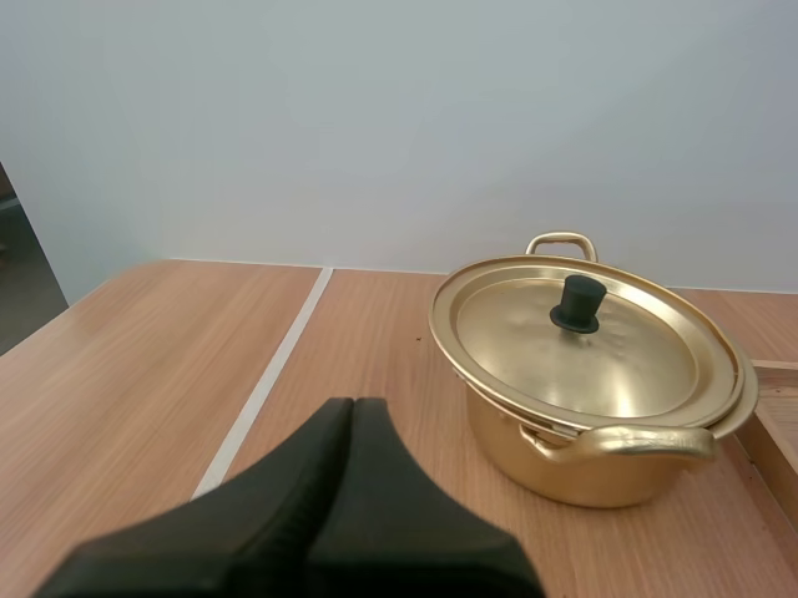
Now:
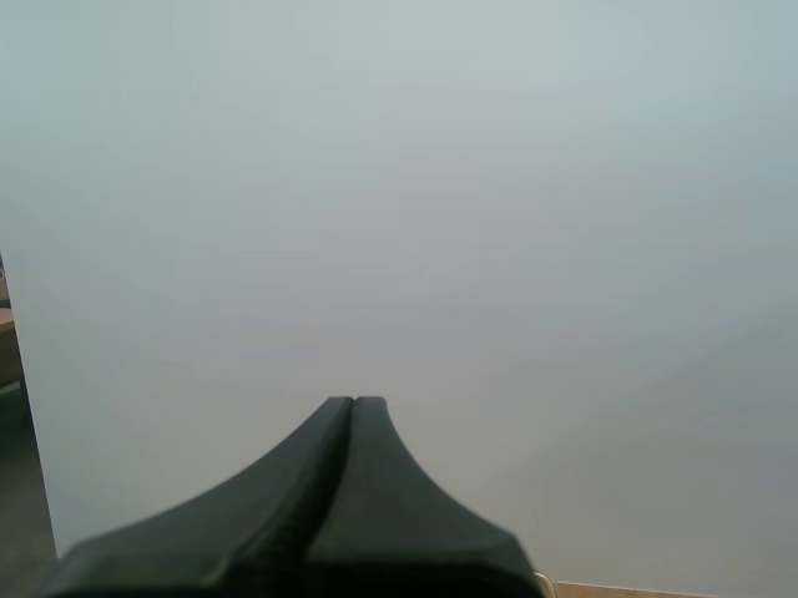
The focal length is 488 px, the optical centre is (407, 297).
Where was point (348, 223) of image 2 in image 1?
out of view
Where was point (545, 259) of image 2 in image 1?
out of view
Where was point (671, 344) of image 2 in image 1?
out of view
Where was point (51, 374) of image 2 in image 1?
out of view
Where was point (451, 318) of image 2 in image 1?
out of view
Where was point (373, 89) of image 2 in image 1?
out of view
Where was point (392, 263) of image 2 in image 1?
out of view
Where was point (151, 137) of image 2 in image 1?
out of view
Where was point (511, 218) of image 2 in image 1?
out of view
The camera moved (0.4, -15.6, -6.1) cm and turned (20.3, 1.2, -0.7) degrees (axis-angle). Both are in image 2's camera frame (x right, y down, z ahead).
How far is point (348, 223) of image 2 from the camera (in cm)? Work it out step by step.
Match in image 1: out of view, so can't triangulate
Estimated depth ≈ 47.0 cm
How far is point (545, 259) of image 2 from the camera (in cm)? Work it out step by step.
Match in image 1: out of view, so can't triangulate
Estimated depth ≈ 46.1 cm
